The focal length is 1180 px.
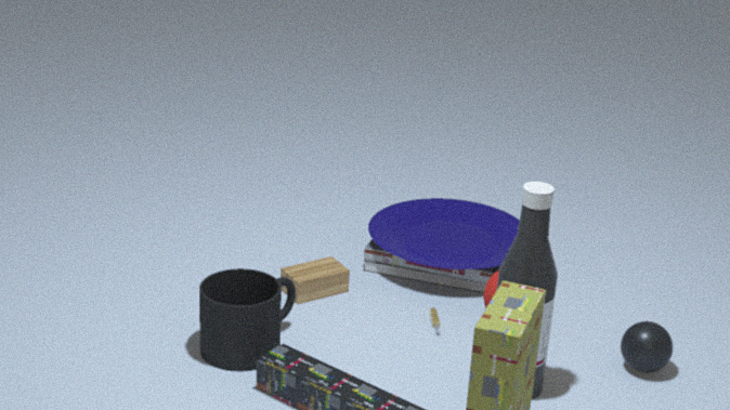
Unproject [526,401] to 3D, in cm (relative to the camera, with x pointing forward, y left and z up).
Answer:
(110.5, -15.2, -18.5)

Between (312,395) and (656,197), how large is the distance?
77.9 cm

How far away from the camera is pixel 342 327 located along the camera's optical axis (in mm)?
1353

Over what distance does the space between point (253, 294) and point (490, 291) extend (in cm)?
26.9

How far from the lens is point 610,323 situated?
139.1 cm

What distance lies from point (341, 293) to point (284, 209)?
0.832 feet

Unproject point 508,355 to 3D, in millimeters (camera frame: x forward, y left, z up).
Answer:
(1010, -123, -129)

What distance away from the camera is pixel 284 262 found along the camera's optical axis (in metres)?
1.495

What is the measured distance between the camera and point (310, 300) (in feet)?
4.606

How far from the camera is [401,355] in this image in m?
1.303

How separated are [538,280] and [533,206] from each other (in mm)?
77

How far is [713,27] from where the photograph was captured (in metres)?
2.668

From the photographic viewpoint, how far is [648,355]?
1263 millimetres

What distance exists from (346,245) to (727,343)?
0.495 metres

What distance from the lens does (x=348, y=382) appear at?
1178 mm

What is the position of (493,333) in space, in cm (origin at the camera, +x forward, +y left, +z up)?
(100.8, -11.0, -11.0)

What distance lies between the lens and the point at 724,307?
1443 millimetres
